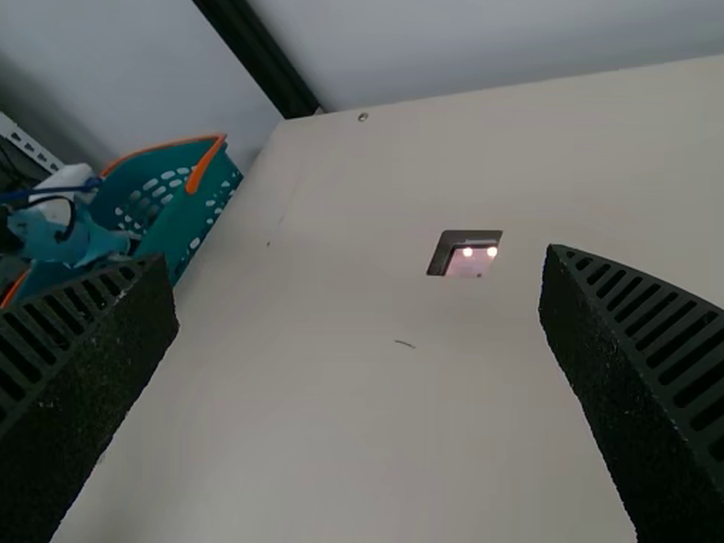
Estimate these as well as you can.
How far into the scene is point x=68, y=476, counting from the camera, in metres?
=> 0.087 m
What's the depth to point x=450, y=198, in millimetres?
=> 547 mm
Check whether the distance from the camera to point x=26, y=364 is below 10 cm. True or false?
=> True
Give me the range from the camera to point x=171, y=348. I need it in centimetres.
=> 64.9 cm
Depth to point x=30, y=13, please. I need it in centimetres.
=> 96.2 cm
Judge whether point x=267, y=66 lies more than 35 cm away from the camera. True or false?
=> True
